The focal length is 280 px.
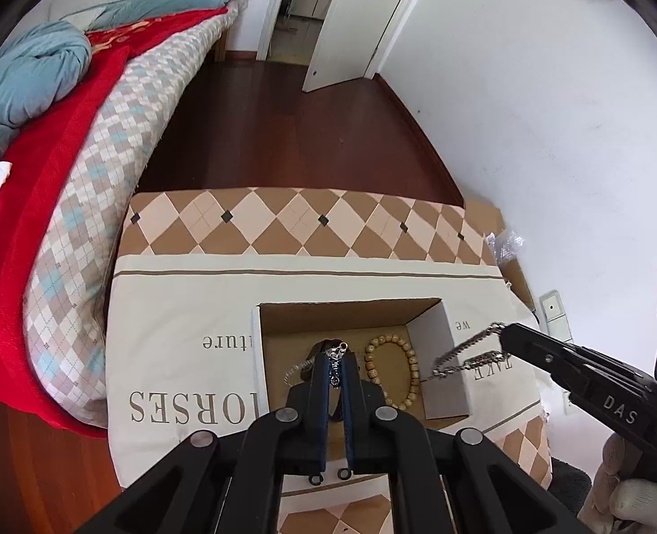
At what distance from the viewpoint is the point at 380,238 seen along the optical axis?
0.366 m

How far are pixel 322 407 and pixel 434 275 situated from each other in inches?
12.71

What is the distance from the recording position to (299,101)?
137.0cm

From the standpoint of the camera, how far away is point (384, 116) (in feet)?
5.120

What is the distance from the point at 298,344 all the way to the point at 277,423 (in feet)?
0.635

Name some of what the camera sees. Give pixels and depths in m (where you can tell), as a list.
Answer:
- silver chain (337,352)
- wooden bead bracelet (409,356)
- white wall (554,119)
- open cardboard box (442,338): 0.249 m
- bed (107,173)

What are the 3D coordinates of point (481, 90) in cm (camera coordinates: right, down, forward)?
(71.4, -85.6, 95.4)

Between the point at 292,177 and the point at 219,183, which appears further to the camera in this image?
the point at 292,177

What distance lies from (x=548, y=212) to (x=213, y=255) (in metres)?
1.045

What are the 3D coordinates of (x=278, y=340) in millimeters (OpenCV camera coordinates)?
(-49, 71, 259)

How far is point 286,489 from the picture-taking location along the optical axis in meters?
0.188

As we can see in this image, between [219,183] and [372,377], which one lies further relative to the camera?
[219,183]

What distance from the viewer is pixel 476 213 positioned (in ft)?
2.876

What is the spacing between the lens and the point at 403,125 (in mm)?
1580

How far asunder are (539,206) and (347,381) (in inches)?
42.07

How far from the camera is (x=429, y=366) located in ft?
0.868

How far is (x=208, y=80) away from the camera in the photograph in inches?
51.01

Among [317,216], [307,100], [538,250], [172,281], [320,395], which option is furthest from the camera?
[307,100]
